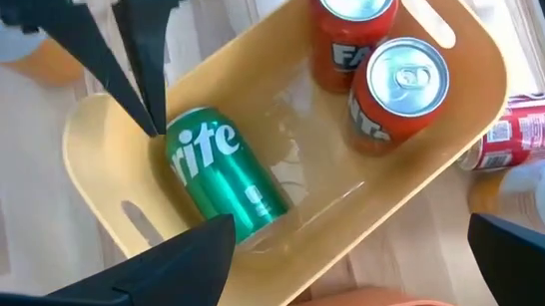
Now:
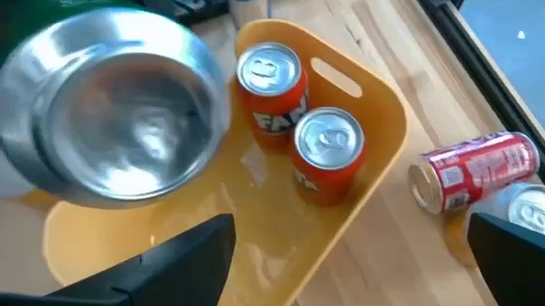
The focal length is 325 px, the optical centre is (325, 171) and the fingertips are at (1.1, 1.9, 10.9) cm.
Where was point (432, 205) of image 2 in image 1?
[467, 160]
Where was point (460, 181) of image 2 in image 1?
[506, 139]
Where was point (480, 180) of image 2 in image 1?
[530, 143]
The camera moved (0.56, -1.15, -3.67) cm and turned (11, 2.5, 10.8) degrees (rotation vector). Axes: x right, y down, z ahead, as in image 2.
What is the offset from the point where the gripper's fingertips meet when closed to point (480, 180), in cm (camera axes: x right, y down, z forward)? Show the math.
In image 1: (530, 143)
Lens distortion: small
Corrected for the turn = (530, 143) rotated by (-11, -2.5, -10.8) degrees = (506, 170)
Disparity in x = 506 − 480 = 26 px
Pixels from centre = 506 − 325 = 181 px
Depth = (focal length × move right − pixels from centre × move ahead) / disparity = (325 × 0.56 − 181 × (-3.67)) / 26 = (182 − (-664.27)) / 26 = 846.27 / 26 = 32.5 cm
Right of the camera = (x − centre x) × depth / focal length = (480 − 325) × 32.5 / 325 = 15.5 cm
Down from the camera = (y − centre y) × depth / focal length = (180 − 171) × 32.5 / 325 = 0.9 cm
From the fingertips = (right, down, depth) − fingertips = (15.5, 0.9, 32.5) − (1.1, 1.9, 10.9) = (14.4, -1.0, 21.6) cm
If I closed now, would that point be between the fingertips? no
